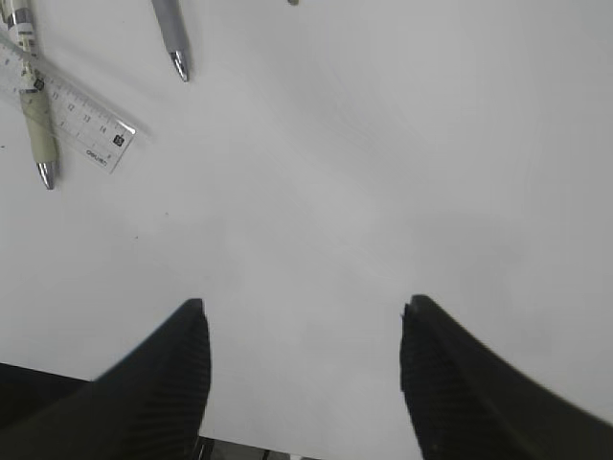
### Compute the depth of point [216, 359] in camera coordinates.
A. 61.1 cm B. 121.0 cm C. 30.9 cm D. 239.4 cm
C. 30.9 cm

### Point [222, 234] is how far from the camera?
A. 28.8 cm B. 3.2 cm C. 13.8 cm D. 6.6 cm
A. 28.8 cm

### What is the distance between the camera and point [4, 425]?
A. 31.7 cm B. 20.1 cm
A. 31.7 cm

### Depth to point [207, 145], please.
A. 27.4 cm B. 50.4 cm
A. 27.4 cm

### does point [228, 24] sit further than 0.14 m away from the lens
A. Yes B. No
A. Yes

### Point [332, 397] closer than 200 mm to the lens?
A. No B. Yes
A. No

